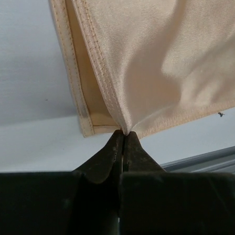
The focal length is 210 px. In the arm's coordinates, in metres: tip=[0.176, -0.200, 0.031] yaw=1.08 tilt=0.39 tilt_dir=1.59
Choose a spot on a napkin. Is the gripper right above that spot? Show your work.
Napkin: at (200, 52)
Going straight down, the gripper lands at: (121, 125)
Error right in the picture ≈ 0.067 m
Error up in the picture ≈ 0.045 m
Picture right, in the arm's axes = (cos(yaw), sin(yaw)) = (cos(1.08), sin(1.08)) = (0.471, 0.882)
Picture up, in the arm's axes = (-sin(yaw), cos(yaw)) = (-0.882, 0.471)
Move = error right × picture right + error up × picture up = 0.067 × (0.471, 0.882) + 0.045 × (-0.882, 0.471) = (-0.008, 0.080) m
Target = tip + move = (0.176, -0.200) + (-0.008, 0.080) = (0.168, -0.120) m
Length of the move = √((-0.008)² + 0.080²) = 0.080 m
Lined up (within 0.02 m)? 0.080 ≥ 0.02, so no
